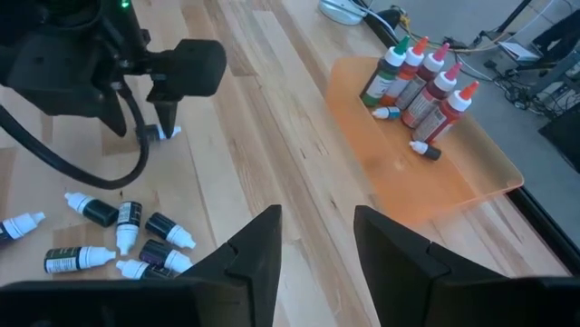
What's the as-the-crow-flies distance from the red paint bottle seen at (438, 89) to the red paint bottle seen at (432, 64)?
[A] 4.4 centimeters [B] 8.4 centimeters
[A] 4.4 centimeters
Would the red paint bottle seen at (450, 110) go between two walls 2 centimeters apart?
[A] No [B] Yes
[A] No
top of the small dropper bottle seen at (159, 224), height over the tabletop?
1.8 centimeters
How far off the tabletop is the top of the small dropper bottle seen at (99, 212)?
1.7 centimeters
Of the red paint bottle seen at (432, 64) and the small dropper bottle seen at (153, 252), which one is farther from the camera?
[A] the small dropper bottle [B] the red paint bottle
[B] the red paint bottle
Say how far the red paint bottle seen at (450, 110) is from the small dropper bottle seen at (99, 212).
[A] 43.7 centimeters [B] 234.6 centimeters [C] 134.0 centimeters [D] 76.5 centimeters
[A] 43.7 centimeters
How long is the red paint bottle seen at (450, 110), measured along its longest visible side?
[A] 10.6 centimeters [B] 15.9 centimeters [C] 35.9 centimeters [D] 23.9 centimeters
[A] 10.6 centimeters
